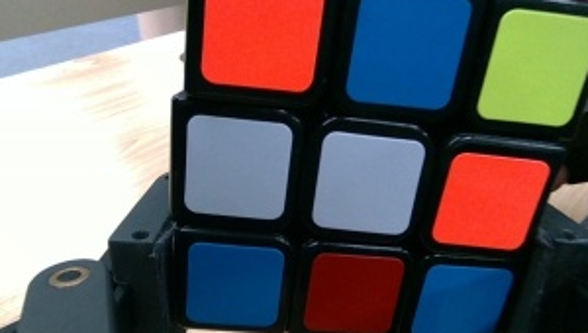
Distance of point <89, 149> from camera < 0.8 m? Yep
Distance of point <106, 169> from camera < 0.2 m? Nope
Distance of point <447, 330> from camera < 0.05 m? Nope
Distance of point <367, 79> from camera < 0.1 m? Yep
